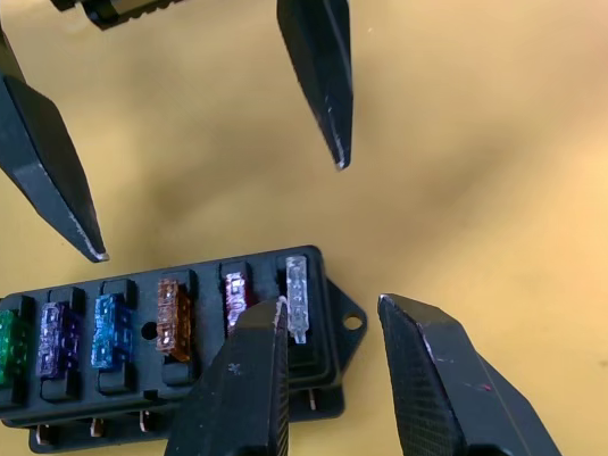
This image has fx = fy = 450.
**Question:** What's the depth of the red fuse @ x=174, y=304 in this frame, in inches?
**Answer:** roughly 4.5 in

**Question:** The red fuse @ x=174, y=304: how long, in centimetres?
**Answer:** roughly 2.0 cm

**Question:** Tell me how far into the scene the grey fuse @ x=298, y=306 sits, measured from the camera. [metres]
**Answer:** roughly 0.112 m

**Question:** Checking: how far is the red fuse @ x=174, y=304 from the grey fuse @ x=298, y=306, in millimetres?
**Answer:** roughly 32 mm

